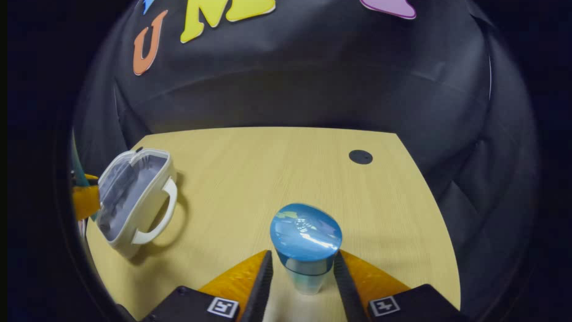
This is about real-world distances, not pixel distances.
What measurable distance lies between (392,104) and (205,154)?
1.837ft

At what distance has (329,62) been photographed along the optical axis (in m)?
0.497

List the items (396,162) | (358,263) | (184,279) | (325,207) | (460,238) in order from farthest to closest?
(460,238)
(396,162)
(325,207)
(184,279)
(358,263)

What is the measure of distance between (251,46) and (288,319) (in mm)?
692

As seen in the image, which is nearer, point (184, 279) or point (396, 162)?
point (184, 279)

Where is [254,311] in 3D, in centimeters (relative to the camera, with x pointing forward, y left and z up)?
(7.1, 1.7, -8.1)

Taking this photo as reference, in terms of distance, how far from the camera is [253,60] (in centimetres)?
53.0

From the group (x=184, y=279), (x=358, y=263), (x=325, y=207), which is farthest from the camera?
(x=325, y=207)

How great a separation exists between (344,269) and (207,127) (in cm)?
70.5

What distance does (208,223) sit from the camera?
1.055 ft

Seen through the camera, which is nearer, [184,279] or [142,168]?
[184,279]

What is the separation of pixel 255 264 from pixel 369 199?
0.265 m

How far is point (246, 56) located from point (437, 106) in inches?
23.91

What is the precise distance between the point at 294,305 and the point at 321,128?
0.496m

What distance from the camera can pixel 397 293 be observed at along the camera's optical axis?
6.3cm

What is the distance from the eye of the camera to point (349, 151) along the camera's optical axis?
0.460 metres

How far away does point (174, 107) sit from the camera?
25.23 inches

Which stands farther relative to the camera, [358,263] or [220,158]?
[220,158]

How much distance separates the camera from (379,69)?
0.475m

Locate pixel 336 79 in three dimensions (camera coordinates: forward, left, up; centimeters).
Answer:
(52.4, -13.9, 26.9)

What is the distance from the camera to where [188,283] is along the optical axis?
0.717 feet

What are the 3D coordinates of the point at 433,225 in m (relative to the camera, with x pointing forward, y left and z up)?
(0.253, -0.244, -0.114)

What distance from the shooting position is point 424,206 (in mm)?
292
